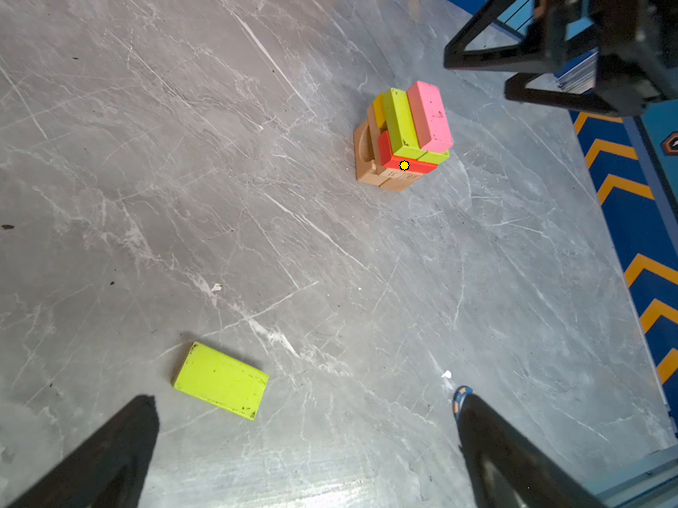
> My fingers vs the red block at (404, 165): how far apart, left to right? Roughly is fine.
Right 0.10 m
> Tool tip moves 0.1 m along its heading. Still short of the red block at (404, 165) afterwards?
Yep
